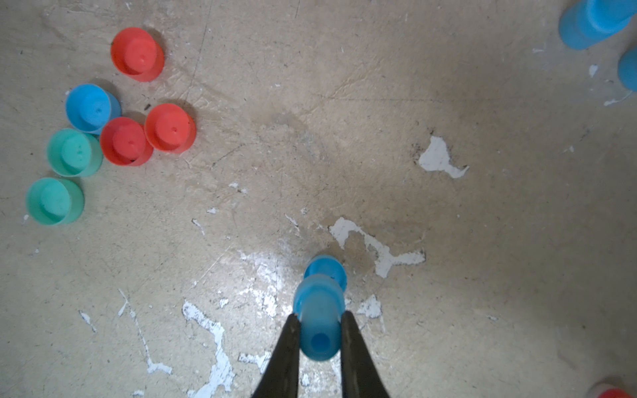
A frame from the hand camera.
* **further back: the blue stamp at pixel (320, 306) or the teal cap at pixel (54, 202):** the teal cap
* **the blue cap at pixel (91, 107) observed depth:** 5.3in
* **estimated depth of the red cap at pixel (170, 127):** 5.3in
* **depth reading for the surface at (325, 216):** 5.5in
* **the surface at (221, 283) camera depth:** 5.5in
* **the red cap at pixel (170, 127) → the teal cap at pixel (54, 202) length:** 3.2in
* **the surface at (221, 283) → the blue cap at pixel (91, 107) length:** 5.0in
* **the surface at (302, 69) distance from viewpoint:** 5.4in
